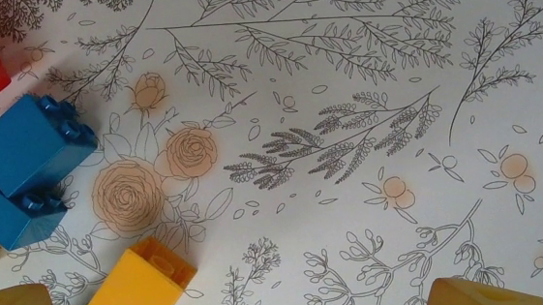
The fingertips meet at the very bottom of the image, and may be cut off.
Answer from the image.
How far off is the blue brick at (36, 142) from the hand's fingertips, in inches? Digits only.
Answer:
5.1
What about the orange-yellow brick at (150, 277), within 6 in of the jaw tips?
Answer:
yes
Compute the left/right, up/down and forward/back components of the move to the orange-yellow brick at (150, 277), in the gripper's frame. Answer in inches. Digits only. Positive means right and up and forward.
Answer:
[-1.5, -1.8, 2.3]
